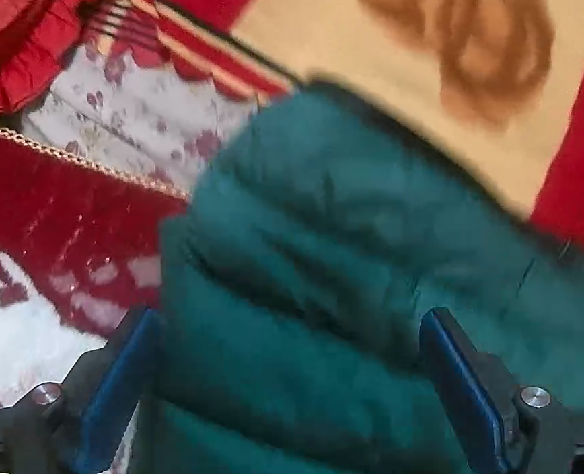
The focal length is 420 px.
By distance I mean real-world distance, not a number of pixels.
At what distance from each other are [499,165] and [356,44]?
0.144 meters

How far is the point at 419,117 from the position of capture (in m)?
0.284

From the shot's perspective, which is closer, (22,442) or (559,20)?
(22,442)

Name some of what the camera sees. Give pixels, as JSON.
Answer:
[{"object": "dark green quilted puffer jacket", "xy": [362, 294]}]

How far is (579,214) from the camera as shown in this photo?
1.018ft

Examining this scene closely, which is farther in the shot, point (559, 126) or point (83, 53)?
point (559, 126)

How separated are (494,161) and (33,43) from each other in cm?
37.0

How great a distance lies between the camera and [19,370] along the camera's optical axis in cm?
18.0

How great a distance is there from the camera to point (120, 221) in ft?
0.901

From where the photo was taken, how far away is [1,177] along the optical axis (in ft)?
0.833

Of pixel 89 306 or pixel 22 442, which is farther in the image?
pixel 89 306

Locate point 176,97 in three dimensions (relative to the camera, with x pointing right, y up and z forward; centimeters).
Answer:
(-8.3, 9.9, 27.9)

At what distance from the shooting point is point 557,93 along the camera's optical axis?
0.923ft

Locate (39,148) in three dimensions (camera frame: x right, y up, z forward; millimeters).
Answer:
(-197, 67, 276)

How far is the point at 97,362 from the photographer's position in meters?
0.088

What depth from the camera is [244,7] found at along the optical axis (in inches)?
10.02

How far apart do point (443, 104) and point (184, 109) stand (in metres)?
0.190

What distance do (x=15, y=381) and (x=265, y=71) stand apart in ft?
0.818
